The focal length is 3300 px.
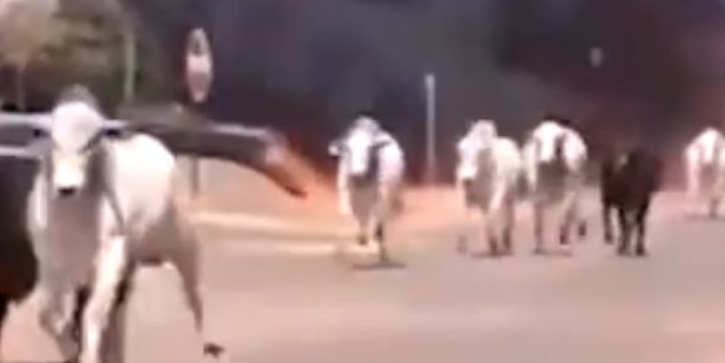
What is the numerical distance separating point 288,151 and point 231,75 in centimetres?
318

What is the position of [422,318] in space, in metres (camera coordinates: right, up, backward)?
(0.45, -1.03, -24.85)

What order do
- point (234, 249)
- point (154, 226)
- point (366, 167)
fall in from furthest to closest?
1. point (234, 249)
2. point (366, 167)
3. point (154, 226)

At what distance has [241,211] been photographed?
51702 millimetres

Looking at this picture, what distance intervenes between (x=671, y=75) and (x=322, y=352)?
1805 inches

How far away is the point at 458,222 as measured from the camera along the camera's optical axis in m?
47.8

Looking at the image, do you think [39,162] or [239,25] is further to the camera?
[239,25]

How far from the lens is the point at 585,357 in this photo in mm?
21052

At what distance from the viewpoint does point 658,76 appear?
66.3 m

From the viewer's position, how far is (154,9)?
65012 mm

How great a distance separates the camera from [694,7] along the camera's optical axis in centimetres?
6718

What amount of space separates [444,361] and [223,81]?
142 feet

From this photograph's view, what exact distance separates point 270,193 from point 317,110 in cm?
851

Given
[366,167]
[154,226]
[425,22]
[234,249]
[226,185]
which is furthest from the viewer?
[425,22]

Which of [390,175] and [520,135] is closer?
[390,175]

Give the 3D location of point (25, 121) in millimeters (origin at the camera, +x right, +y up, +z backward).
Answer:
(-5182, 927, -50722)

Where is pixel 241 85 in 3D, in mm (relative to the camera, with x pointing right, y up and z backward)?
(-2326, 1856, -63639)

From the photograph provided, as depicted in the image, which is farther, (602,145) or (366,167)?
(602,145)

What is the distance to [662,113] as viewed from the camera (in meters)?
66.0

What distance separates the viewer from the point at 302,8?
64848mm

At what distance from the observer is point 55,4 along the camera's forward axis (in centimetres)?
6213

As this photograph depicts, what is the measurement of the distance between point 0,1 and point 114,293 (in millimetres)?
42098

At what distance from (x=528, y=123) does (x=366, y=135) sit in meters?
28.2
